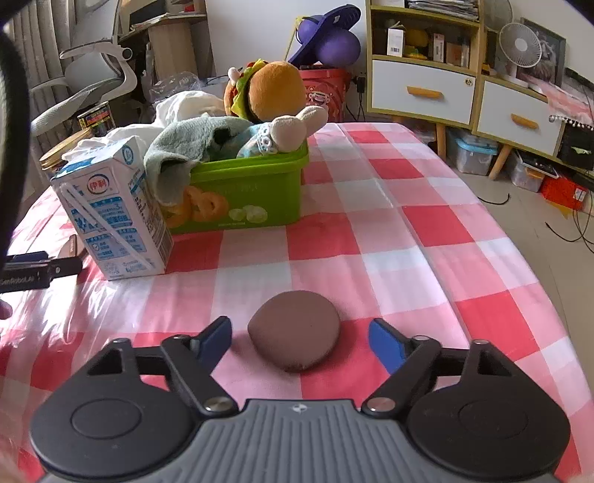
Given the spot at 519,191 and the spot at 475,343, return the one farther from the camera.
The spot at 519,191 is more distant.
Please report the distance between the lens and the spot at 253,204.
Roughly 219 millimeters from the viewpoint.
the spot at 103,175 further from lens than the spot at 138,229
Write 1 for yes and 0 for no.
0
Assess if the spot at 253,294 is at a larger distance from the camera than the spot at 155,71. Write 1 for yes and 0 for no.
0
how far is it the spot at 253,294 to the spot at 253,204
Close to 77 millimeters.
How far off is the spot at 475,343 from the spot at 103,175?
approx 213 millimeters
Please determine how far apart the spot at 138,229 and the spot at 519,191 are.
Just about 1207 millimeters.
